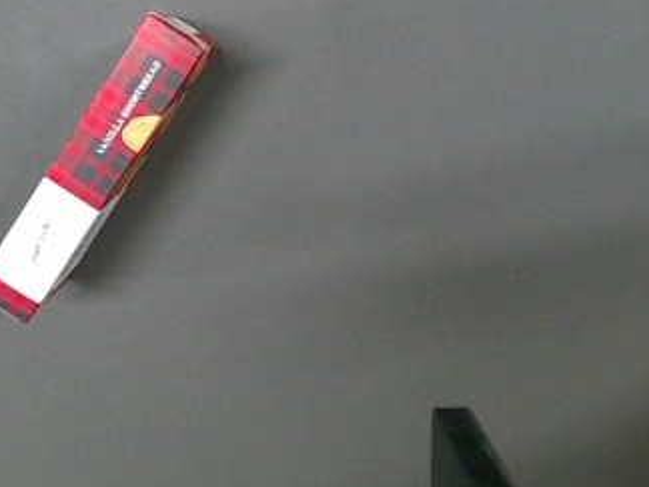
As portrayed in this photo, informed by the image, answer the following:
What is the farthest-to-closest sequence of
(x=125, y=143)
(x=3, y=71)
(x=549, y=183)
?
(x=549, y=183), (x=3, y=71), (x=125, y=143)

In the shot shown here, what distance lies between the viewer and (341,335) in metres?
0.583

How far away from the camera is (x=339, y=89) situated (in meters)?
0.533

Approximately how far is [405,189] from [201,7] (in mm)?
191

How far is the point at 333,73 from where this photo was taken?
530 millimetres

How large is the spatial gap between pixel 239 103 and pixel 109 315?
183 millimetres

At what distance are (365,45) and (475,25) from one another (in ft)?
0.249

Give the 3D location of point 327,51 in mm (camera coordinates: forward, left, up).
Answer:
(526, -2, 132)

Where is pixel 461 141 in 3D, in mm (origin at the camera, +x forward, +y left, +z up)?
(548, -95, 72)

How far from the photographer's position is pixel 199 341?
575mm

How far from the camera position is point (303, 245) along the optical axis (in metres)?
0.561

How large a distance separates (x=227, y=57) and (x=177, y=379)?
0.788 ft

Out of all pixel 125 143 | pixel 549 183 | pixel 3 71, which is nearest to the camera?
pixel 125 143

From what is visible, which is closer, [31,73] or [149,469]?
[31,73]

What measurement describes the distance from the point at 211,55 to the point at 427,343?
0.262 m

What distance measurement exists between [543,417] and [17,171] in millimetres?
427

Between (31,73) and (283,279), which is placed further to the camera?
(283,279)

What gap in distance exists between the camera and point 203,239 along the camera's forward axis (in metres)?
0.554

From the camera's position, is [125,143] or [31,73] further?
[31,73]

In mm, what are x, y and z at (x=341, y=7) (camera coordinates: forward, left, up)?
(519, -12, 161)

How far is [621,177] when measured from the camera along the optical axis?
1.849 feet

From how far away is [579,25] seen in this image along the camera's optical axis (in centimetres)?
53.3

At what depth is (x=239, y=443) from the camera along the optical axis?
0.600 meters
